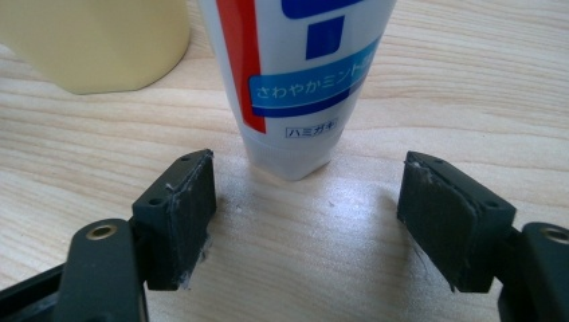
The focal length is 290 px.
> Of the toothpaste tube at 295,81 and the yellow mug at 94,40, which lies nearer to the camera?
toothpaste tube
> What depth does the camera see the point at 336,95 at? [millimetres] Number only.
71
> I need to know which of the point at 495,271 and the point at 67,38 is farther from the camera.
point at 67,38
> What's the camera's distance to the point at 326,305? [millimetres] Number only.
91
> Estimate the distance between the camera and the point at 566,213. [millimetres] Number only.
107
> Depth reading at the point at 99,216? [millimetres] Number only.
104
